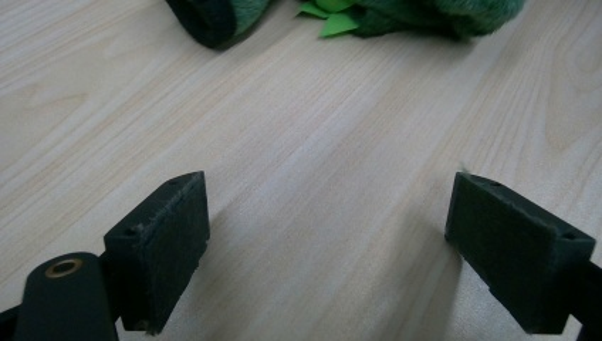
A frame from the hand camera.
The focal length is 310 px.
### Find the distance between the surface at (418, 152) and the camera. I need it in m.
0.118

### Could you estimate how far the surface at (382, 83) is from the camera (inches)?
5.3

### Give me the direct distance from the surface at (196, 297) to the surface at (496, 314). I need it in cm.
9.0

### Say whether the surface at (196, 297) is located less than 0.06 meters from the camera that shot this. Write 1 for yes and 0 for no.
0

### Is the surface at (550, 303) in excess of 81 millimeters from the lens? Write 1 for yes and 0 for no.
0

